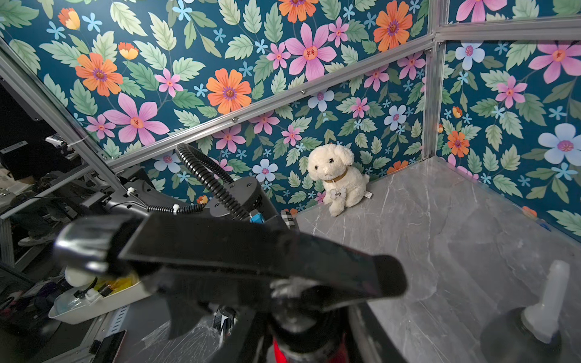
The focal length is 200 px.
[request] on the wrist cam picture how far up or down is the whitish spray nozzle at <541, 314> from where the fingers aim
A rough figure will do.
[reply] Estimate: 171 mm down.
[request] Looking at the image, how far left or right of the fingertips is the whitish spray nozzle at <541, 314>? A rough figure will do.
[reply] For the whitish spray nozzle at <541, 314>: 302 mm to the right.
[request] camera to the whitish spray nozzle at <541, 314> distance pls
A rough figure will do.
[reply] Roughly 256 mm from the viewpoint.
